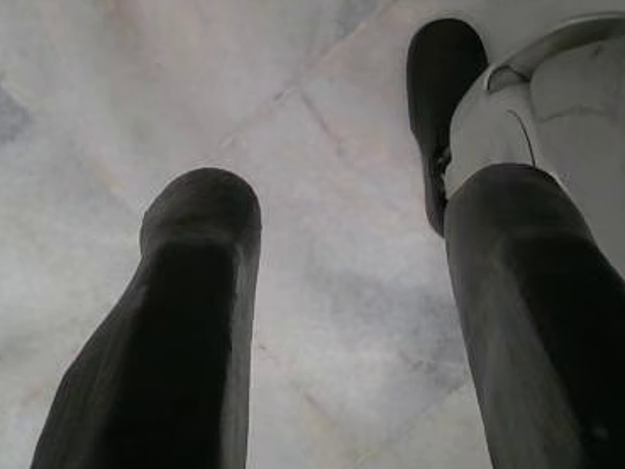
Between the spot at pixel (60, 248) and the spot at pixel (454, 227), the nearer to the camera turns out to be the spot at pixel (454, 227).
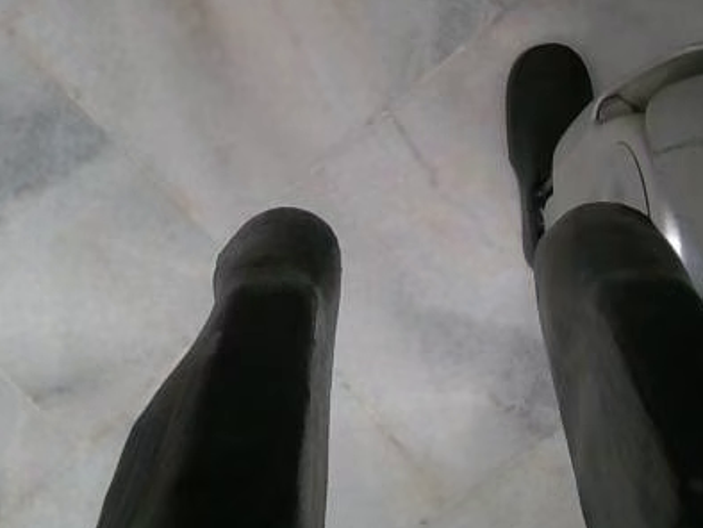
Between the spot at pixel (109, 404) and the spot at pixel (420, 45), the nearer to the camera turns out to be the spot at pixel (420, 45).
